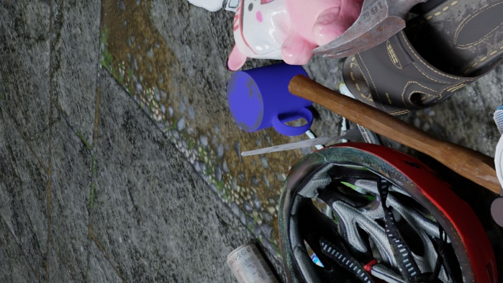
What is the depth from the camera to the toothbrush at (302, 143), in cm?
76.3
